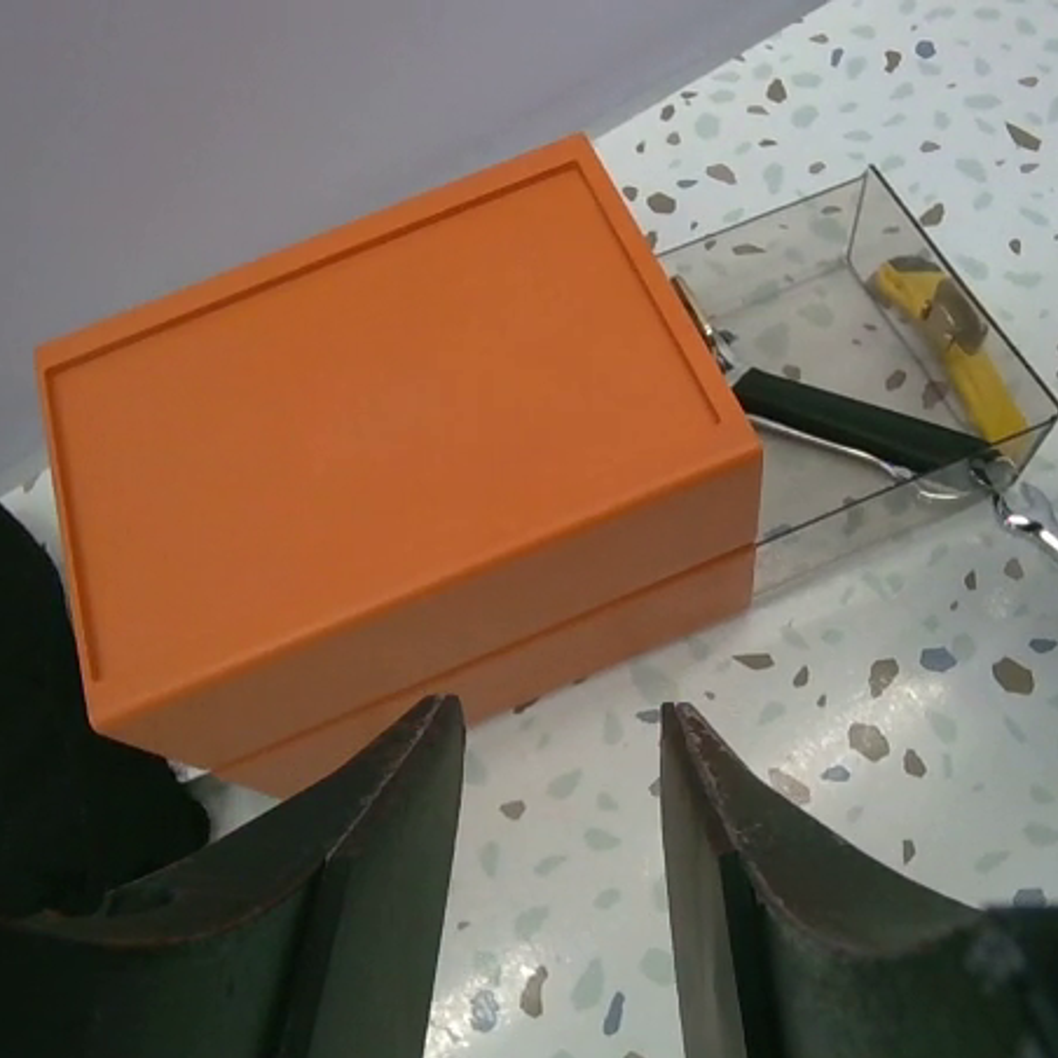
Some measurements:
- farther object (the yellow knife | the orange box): the yellow knife
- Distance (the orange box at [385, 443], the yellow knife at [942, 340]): 10.9 inches
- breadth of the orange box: 9.0 inches
